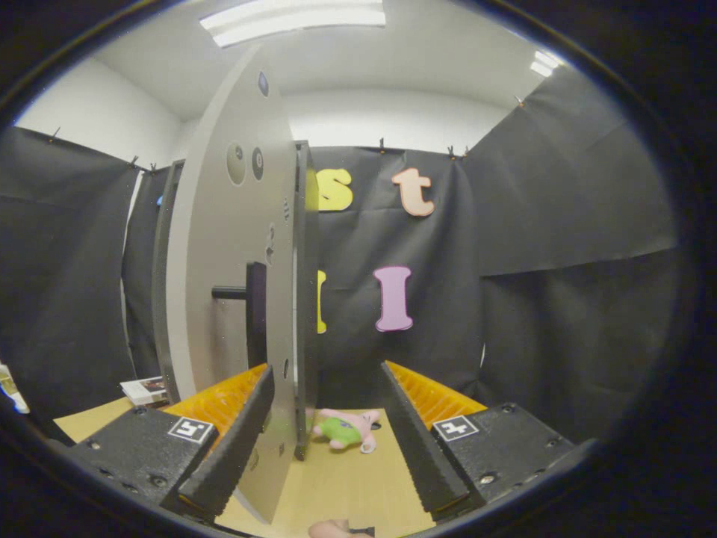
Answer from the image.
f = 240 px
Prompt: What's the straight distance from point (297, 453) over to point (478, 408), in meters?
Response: 0.648 meters

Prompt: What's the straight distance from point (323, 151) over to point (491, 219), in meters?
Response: 0.847 meters

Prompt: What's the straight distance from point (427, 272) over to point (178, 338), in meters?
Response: 0.997 meters

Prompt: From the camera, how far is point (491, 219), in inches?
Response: 36.1 inches

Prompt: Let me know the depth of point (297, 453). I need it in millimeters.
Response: 457 millimeters

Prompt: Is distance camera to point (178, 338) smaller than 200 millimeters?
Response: yes

